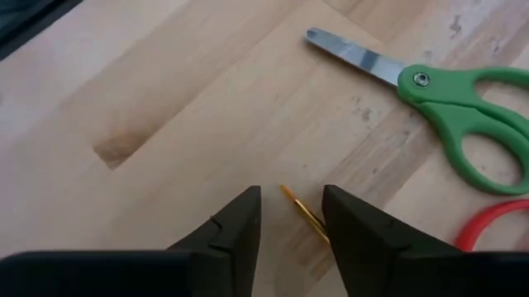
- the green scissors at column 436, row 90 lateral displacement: 0.057 metres to the right
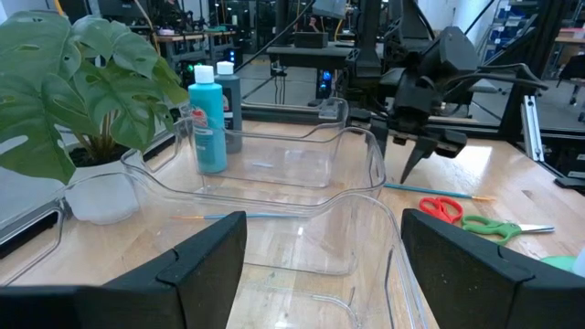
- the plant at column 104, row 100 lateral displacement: 0.179 metres to the left
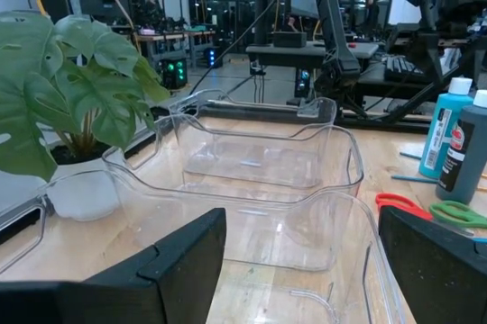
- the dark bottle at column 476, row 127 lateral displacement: 0.250 metres to the right
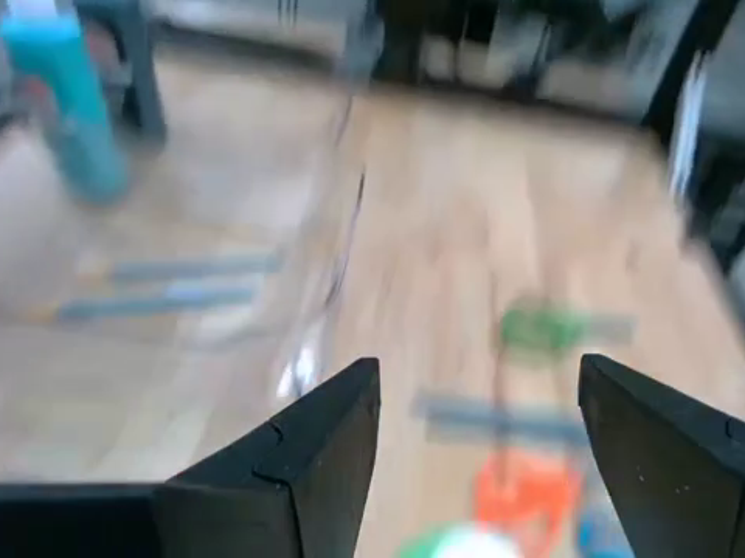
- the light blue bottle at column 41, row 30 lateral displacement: 0.280 metres to the left
